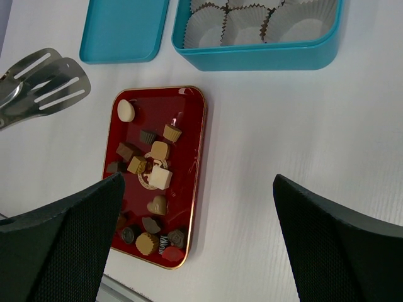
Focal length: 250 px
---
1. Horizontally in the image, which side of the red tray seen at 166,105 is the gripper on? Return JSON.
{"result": "right"}
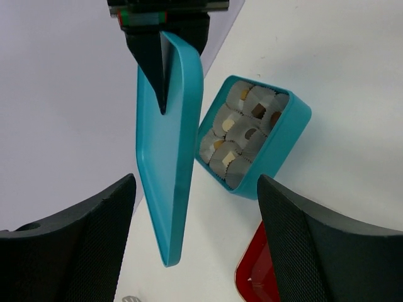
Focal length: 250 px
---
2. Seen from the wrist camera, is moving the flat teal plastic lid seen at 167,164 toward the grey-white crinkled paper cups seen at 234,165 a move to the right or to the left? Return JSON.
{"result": "right"}
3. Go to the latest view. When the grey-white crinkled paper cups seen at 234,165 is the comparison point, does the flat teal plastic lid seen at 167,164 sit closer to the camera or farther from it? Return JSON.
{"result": "closer"}
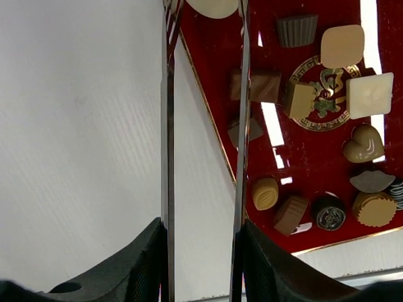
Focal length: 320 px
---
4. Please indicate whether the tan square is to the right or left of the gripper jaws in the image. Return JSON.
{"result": "right"}
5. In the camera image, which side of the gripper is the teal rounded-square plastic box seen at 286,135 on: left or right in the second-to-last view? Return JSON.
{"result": "right"}
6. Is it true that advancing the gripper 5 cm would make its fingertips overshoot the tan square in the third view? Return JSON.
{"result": false}
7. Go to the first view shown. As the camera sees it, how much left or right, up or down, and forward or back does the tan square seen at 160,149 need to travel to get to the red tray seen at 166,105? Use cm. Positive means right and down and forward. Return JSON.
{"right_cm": 0.5, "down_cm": -6.5, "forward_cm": 1.8}
